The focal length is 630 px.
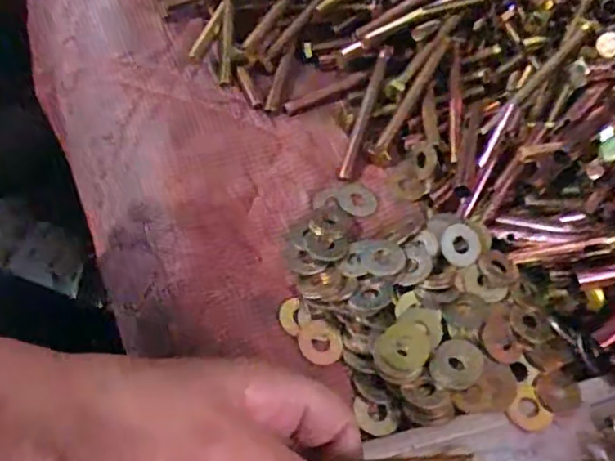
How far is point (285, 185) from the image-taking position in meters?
0.389

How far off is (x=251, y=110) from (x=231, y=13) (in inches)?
2.86

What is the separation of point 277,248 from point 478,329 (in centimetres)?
11.9

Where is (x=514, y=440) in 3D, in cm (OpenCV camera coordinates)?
(10.2, 10.3, 30.6)

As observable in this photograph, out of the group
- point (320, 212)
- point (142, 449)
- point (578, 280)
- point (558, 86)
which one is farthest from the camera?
point (558, 86)

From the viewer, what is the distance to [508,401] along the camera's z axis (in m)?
0.313

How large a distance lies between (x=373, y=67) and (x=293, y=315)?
0.627 feet

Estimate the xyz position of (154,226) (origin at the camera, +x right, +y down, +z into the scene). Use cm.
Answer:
(-8.8, -0.3, 37.1)

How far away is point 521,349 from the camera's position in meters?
0.332

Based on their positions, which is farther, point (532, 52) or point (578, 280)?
point (532, 52)

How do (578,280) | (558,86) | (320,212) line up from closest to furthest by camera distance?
(578,280)
(320,212)
(558,86)

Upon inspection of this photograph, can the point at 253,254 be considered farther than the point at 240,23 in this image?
No

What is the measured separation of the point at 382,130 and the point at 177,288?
16.6 centimetres

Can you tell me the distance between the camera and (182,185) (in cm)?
37.6

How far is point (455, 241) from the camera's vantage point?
361 millimetres

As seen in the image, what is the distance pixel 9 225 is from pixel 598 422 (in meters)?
0.809

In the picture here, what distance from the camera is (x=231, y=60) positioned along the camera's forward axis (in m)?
0.425

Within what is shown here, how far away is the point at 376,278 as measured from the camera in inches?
13.70

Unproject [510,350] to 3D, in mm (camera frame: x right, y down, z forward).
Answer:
(107, 63, 330)

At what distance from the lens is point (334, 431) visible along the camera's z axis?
0.259 metres

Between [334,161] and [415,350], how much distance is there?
0.139 m

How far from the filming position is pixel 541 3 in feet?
1.389

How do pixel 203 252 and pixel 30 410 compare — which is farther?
pixel 203 252
